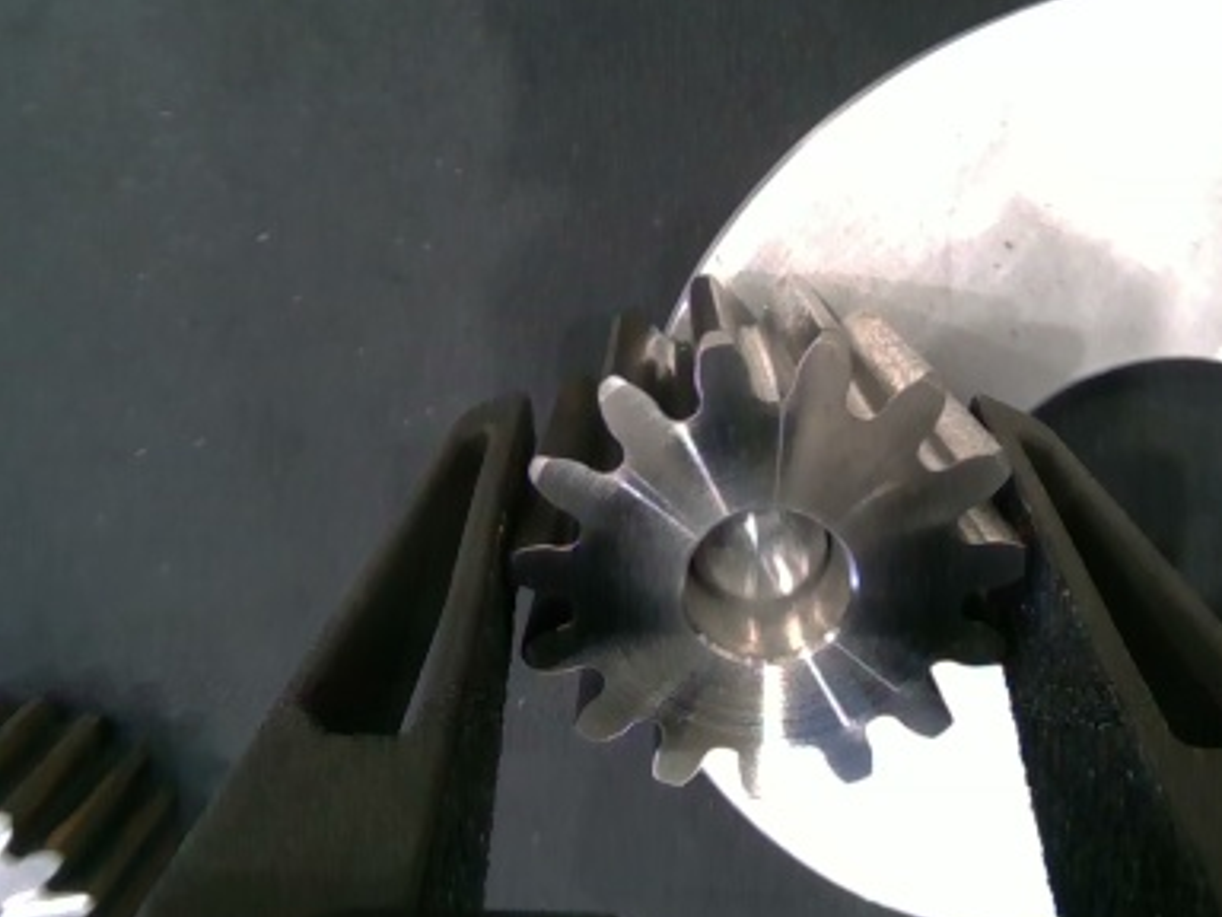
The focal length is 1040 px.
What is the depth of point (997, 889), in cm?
15.6
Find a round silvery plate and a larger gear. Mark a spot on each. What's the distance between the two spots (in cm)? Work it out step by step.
Round silvery plate: pixel (1074, 195), depth ≈ 11.7 cm
Larger gear: pixel (781, 558), depth ≈ 10.9 cm
Offset in the image plane ≈ 5.3 cm
Depth offset = 11.7 - 10.9 = 0.8 cm
Straight-line distance = √(offset in the image plane² + depth offset²) = √(5.3² + 0.8²) = 5.4 cm
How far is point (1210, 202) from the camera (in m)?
0.117
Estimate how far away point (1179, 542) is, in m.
0.140
